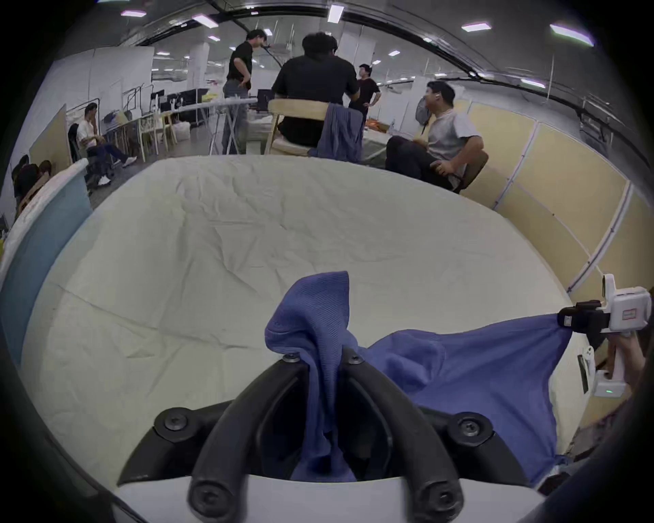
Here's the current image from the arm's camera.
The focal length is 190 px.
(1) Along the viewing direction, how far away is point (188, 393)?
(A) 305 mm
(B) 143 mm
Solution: B
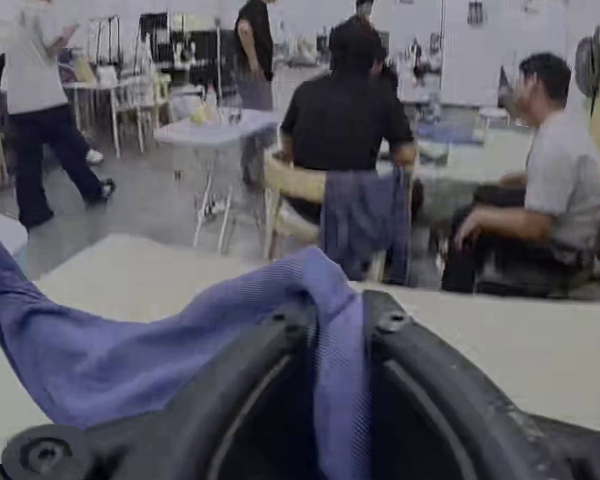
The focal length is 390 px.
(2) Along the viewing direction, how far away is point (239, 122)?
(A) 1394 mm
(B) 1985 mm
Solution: B
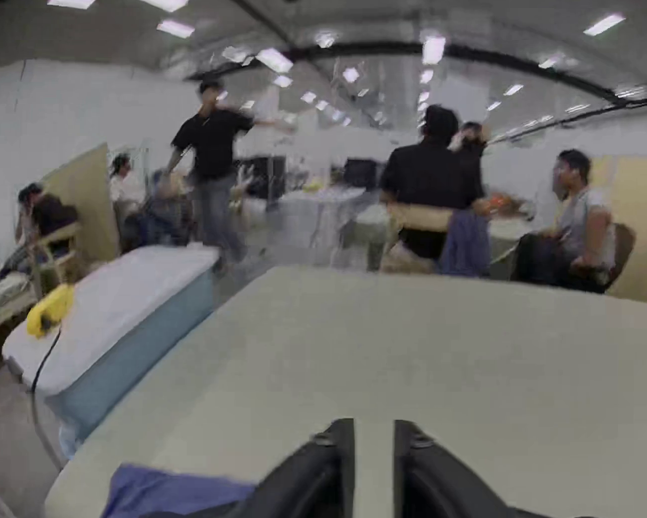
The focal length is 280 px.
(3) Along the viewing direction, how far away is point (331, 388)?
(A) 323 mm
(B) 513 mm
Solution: B
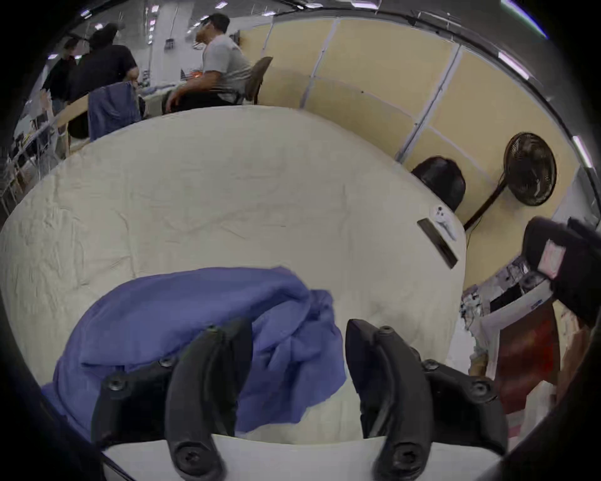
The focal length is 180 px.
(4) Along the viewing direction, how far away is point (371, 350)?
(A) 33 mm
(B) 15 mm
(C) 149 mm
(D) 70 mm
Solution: D
